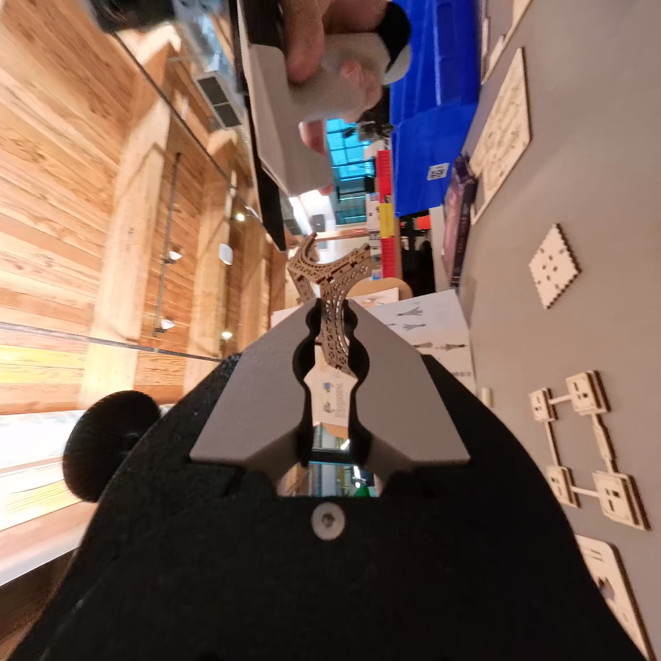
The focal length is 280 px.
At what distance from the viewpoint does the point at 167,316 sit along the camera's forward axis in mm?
3356

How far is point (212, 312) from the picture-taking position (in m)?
3.721

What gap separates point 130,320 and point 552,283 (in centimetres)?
296.5

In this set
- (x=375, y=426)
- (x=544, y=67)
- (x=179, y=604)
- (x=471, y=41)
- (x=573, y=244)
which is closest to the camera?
(x=179, y=604)

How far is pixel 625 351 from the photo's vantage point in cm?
15.3

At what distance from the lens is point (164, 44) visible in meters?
3.033

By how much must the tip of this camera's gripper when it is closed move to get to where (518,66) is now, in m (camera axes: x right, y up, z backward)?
(0.170, 0.223, -0.097)

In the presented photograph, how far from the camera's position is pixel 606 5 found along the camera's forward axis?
156 mm

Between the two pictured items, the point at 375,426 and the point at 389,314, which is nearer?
the point at 375,426

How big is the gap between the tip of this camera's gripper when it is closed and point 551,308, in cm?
18.9

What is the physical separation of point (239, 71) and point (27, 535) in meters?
2.408

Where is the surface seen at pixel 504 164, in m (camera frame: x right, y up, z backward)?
(0.180, 0.172, -0.287)

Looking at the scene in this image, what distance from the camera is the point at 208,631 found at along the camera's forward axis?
0.126ft

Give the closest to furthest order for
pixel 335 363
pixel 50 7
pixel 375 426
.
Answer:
pixel 375 426 < pixel 335 363 < pixel 50 7

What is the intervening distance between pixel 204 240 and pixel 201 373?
1.873 m

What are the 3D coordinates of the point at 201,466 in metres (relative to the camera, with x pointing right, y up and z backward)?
(-0.029, -0.031, -0.063)

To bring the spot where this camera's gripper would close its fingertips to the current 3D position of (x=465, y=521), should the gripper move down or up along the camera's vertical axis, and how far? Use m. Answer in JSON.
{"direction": "down", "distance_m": 0.049}

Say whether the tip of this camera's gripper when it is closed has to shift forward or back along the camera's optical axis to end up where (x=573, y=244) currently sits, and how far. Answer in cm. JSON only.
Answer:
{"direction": "forward", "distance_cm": 3.9}

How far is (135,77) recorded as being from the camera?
3.017m

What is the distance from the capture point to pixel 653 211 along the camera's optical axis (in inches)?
5.28

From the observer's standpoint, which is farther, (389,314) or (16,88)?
(16,88)

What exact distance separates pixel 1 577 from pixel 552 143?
6.869 ft

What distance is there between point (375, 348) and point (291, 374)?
0.032m

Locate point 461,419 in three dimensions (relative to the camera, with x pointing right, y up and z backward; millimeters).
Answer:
(35, -24, -74)

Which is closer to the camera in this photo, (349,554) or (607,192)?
(349,554)

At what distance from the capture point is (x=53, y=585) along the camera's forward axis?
2071mm

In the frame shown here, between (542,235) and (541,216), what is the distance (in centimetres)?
1.6
